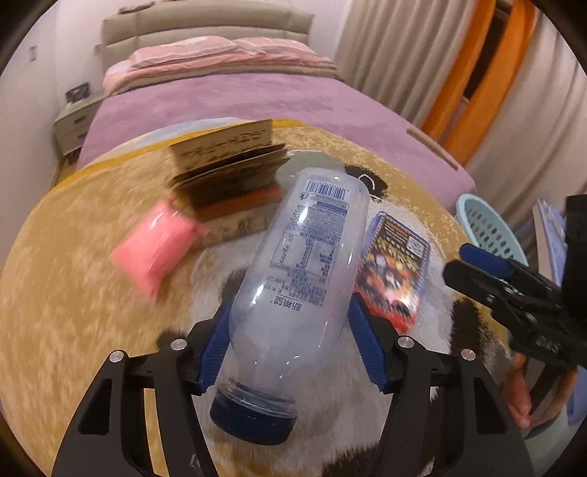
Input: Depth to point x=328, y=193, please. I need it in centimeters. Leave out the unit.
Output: 12.7
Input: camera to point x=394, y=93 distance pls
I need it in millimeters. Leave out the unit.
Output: 1594
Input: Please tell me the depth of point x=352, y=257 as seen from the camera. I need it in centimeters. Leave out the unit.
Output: 11.6
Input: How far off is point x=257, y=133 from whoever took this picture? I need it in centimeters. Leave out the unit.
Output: 15.6
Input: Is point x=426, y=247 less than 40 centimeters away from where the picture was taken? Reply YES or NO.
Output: YES.
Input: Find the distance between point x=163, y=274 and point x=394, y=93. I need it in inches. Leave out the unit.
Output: 89.5
